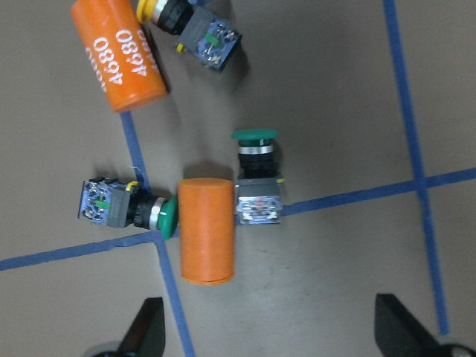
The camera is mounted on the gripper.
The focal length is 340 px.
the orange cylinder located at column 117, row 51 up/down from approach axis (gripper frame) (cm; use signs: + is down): -13.5
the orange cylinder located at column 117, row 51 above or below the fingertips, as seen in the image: above
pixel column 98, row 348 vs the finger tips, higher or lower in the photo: lower
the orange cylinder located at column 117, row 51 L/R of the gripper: left
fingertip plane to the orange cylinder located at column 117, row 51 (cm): 8.8
